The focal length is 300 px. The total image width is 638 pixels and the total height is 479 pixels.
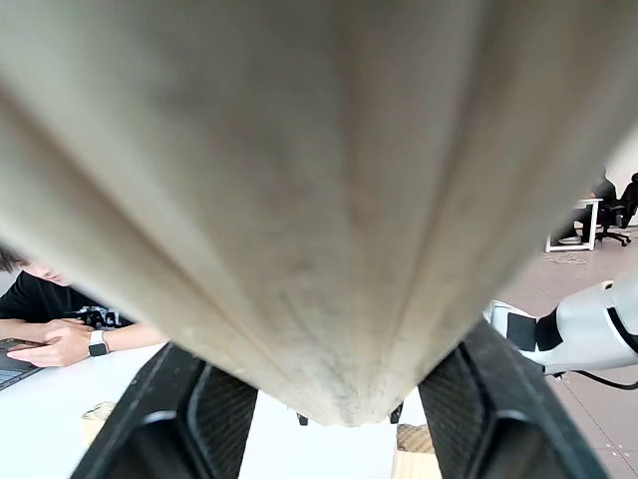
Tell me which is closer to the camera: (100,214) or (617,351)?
(100,214)

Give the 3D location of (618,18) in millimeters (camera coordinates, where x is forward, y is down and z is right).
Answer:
(43, -36, 43)

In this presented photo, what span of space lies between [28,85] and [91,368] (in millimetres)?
835

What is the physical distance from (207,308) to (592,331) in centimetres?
34.6

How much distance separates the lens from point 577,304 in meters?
0.295

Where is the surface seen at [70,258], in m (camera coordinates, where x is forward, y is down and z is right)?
(0.051, 0.000, -0.044)

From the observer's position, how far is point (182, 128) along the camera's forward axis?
0.139 ft

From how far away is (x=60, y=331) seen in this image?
2.278 ft

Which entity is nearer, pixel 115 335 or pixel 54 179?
pixel 54 179

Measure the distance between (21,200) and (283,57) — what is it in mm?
44

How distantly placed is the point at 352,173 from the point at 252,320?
34 mm

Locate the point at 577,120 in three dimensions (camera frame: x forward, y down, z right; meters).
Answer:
(0.044, -0.020, 0.036)

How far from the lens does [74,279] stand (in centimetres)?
5.3

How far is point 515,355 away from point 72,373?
869mm

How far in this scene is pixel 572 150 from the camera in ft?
0.150

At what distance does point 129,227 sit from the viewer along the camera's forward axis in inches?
1.97

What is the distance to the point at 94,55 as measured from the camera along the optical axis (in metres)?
0.043

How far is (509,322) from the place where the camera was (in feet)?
1.146

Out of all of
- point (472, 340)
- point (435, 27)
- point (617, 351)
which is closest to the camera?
point (435, 27)

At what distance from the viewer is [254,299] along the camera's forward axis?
5.6 cm

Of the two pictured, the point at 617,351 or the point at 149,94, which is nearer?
the point at 149,94

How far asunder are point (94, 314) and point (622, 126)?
102.6cm

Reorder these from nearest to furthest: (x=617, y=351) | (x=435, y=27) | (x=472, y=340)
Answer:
(x=435, y=27) < (x=472, y=340) < (x=617, y=351)
